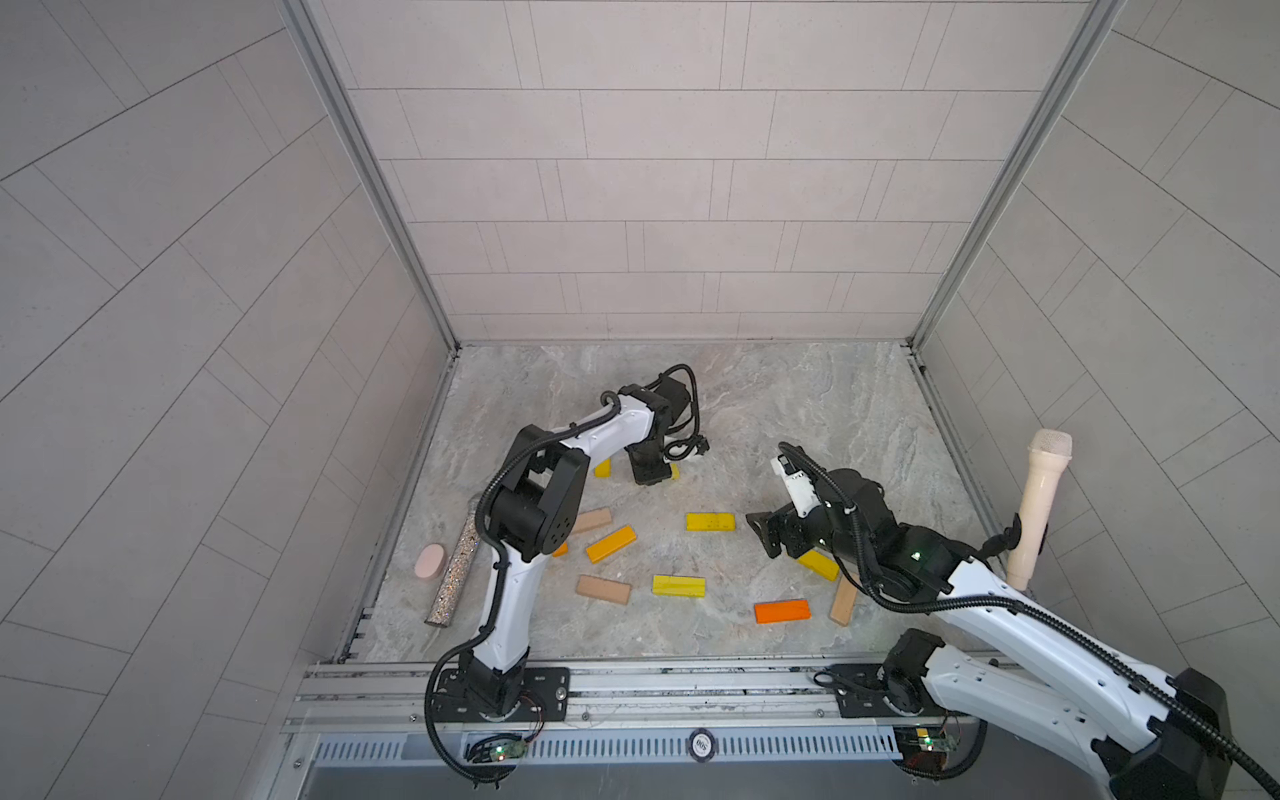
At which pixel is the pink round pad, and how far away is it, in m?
(429, 562), 0.859 m
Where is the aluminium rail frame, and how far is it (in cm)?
(605, 695), 75.1 cm
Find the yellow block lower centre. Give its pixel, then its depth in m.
(675, 587), 0.845 m
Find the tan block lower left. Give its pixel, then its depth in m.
(591, 587), 0.852 m
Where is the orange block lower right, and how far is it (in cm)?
(773, 611), 82.7 cm
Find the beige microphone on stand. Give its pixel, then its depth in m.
(1049, 451), 0.661 m
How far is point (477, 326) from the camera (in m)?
1.211
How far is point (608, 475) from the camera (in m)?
0.981
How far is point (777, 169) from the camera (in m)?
0.929
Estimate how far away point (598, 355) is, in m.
1.203
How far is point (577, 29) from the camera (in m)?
0.760
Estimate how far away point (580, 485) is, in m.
0.568
